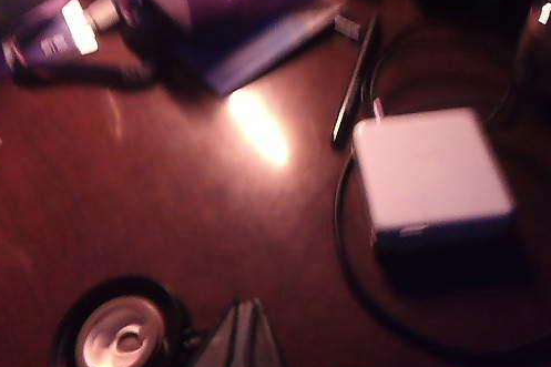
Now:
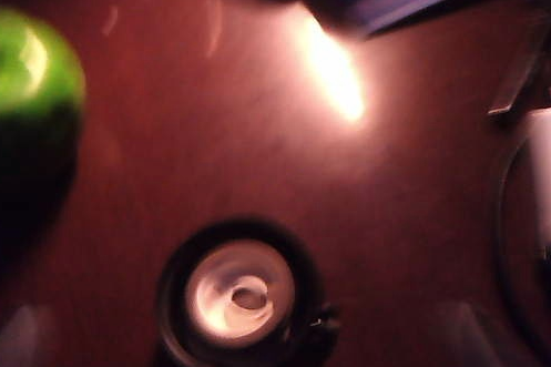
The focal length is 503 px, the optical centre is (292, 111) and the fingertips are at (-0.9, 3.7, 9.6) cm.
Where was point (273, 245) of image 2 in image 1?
[143, 292]
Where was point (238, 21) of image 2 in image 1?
[110, 112]
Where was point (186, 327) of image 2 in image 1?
out of view
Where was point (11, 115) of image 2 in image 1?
out of view
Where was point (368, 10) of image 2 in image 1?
[215, 79]
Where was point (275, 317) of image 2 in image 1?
[148, 349]
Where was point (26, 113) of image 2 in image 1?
out of view
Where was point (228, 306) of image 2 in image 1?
[115, 353]
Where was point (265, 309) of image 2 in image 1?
[142, 346]
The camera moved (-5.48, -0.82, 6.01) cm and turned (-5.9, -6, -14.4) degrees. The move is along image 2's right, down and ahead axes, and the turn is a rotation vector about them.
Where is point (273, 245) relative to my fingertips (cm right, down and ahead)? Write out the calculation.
Match in image 1: (143, 292)
Lens distortion: small
Without the rotation = (143, 292) rotated by (5.9, 6, 14.4) degrees = (170, 198)
Shift in x = 170 - 273 = -103 px
Pixels from centre = 170 - 292 = -122 px
Depth = (focal length * move right - pixels from centre * move ahead) / shift = (503 * (-5.48) - (-122) * 6.01) / (-103) = (-2756.44 - (-733.22)) / (-103) = -2023.22 / (-103) = 19.6 cm
Right of the camera = (x - centre x) * depth / focal length = (273 - 292) * 19.6 / 503 = -0.7 cm
Down from the camera = (y - centre y) * depth / focal length = (245 - 111) * 19.6 / 503 = 5.2 cm
From the fingertips = (right, down, depth) - fingertips = (-0.7, 5.2, 19.6) - (-0.9, 3.7, 9.6) = (0.2, 1.5, 10.0) cm
Between the fingers? no
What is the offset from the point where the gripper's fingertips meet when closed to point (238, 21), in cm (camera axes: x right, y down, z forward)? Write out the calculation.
Match in image 1: (110, 112)
Lens distortion: small
Without the rotation = (110, 112) rotated by (5.9, 6, 14.4) degrees = (177, 23)
Shift in x = 177 - 238 = -61 px
Pixels from centre = 177 - 292 = -115 px
Depth = (focal length * move right - pixels from centre * move ahead) / shift = (503 * (-5.48) - (-115) * 6.01) / (-61) = (-2756.44 - (-691.15)) / (-61) = -2065.29 / (-61) = 33.9 cm
Right of the camera = (x - centre x) * depth / focal length = (238 - 292) * 33.9 / 503 = -3.6 cm
Down from the camera = (y - centre y) * depth / focal length = (21 - 111) * 33.9 / 503 = -6.1 cm
From the fingertips = (right, down, depth) - fingertips = (-3.6, -6.1, 33.9) - (-0.9, 3.7, 9.6) = (-2.7, -9.8, 24.3) cm
Between the fingers? no
